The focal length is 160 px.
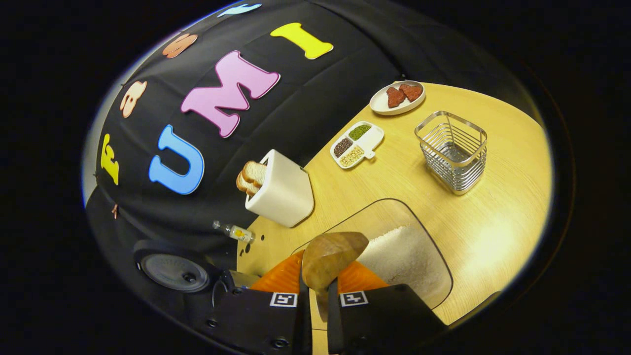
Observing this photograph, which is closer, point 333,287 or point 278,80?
point 333,287

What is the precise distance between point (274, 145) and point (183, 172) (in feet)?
1.506

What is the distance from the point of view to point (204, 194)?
23.82 inches

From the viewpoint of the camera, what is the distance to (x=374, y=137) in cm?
39.4

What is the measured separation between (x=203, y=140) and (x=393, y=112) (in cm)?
70.2

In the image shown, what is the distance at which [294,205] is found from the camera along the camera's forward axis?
0.400 m

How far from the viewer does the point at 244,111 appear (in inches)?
20.48

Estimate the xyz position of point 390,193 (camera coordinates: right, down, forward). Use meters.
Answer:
(0.148, 0.027, 0.291)

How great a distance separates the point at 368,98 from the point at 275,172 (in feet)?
2.056

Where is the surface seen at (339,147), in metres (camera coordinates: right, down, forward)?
(0.074, -0.123, 0.493)

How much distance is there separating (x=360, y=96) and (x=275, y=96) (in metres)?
0.397

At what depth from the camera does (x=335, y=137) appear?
1.863ft

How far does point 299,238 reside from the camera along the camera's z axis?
41.9cm

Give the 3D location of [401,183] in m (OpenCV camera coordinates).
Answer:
(0.168, 0.005, 0.283)

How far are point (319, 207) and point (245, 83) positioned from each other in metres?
0.599

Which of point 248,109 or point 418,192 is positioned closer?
point 418,192

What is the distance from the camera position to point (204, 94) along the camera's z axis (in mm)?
416

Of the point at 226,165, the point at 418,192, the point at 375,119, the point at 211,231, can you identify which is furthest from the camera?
the point at 211,231

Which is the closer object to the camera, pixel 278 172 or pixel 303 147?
pixel 278 172

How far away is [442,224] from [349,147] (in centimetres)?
34.8

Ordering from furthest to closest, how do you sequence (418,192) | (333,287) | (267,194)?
(267,194) → (418,192) → (333,287)

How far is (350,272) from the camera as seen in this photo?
9.4cm

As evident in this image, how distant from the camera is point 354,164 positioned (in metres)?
0.403
